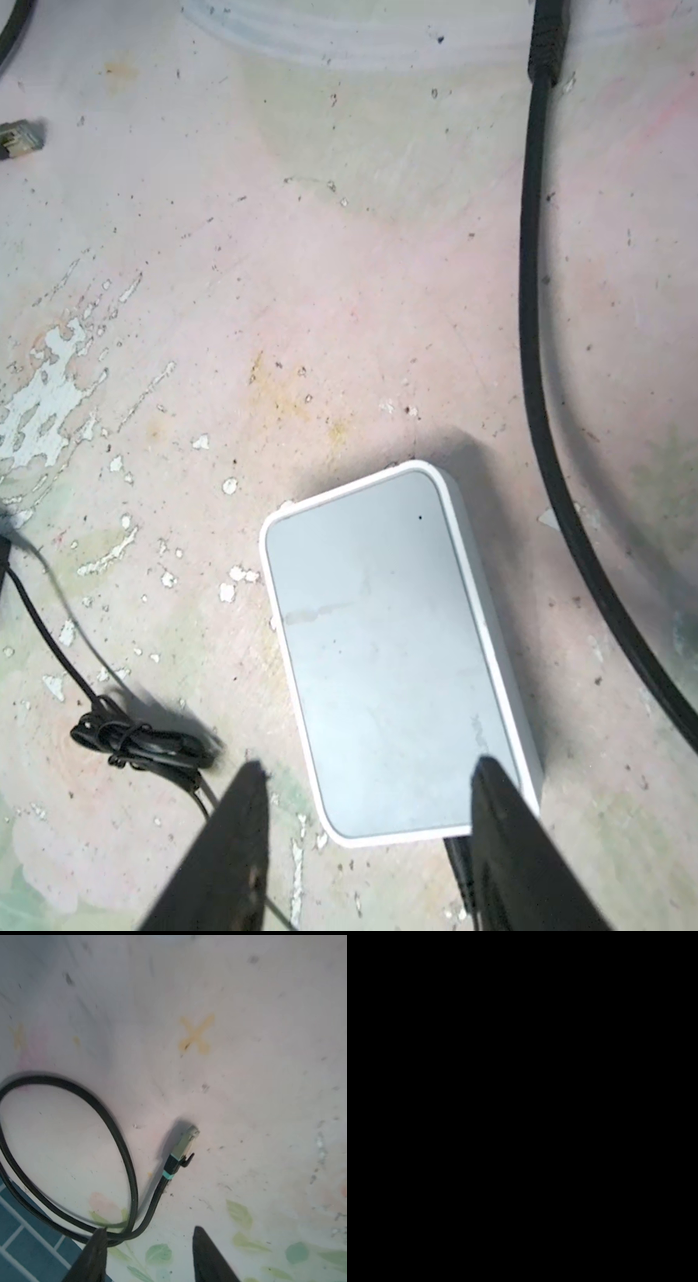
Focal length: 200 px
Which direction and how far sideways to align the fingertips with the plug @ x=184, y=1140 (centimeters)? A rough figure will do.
Roughly 3 cm right for the plug @ x=184, y=1140.

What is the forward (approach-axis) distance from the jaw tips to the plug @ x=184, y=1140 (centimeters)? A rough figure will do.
6 cm from the fingertips.

